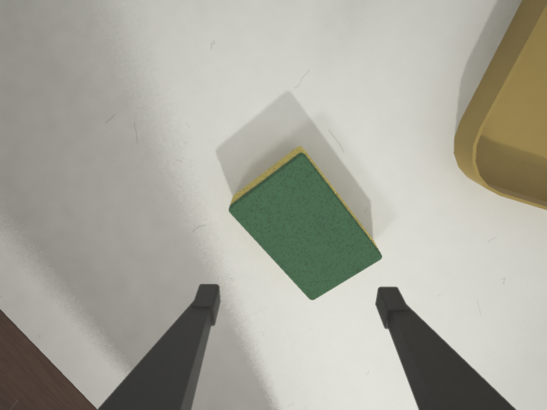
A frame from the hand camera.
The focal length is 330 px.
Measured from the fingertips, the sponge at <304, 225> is 8.3 cm away.
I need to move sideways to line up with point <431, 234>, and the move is 11.2 cm right.
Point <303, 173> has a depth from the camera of 21.7 cm.
